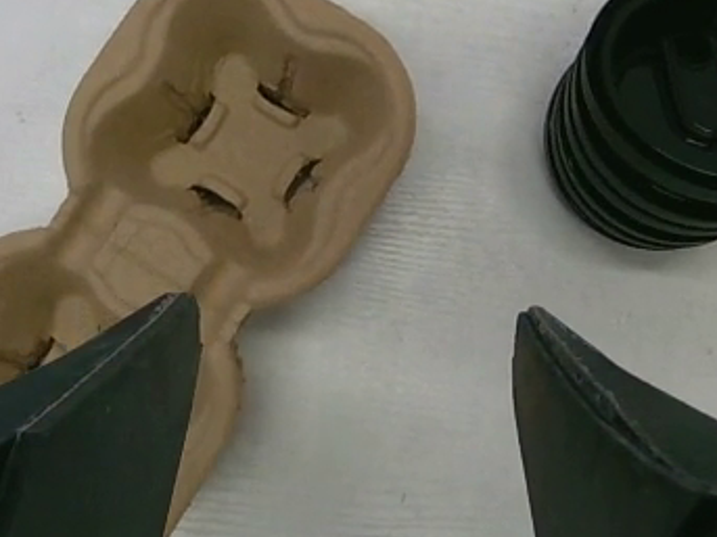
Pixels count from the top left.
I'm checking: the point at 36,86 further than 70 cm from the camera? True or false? false
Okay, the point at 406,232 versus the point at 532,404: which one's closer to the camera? the point at 532,404
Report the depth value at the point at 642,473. around 7.5 cm
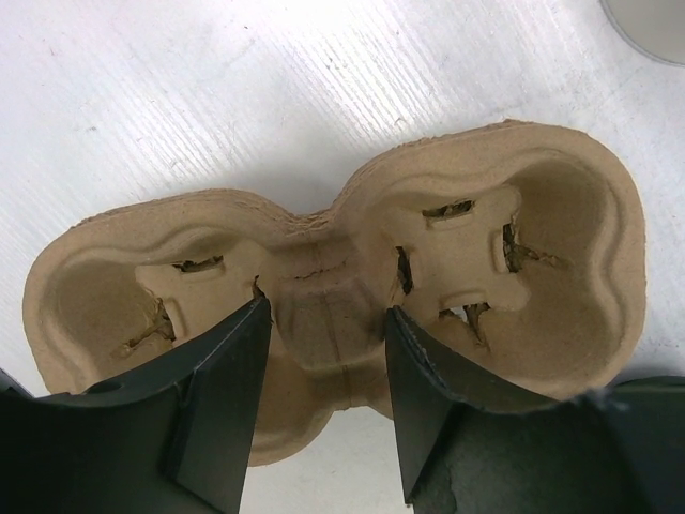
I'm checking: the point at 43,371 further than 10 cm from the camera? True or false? true
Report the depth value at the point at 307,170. around 19.4 cm
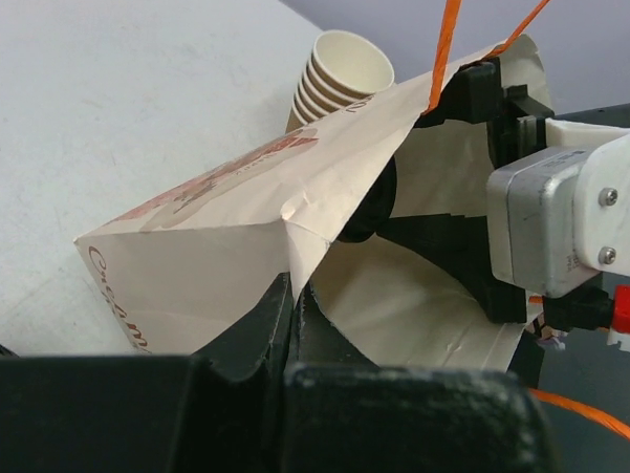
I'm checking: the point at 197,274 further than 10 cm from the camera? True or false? true
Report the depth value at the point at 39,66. around 46.4 cm
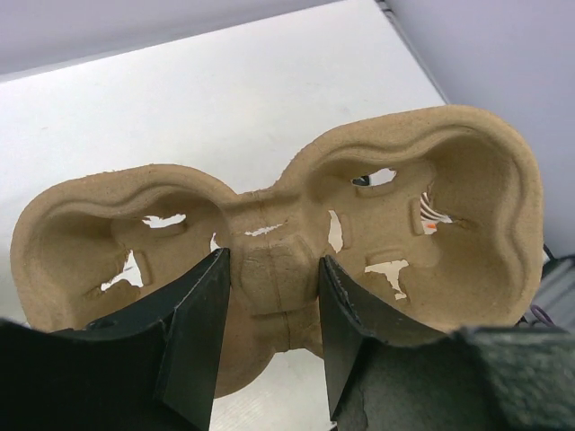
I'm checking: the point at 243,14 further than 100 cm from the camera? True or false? false
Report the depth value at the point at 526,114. around 69.5 cm
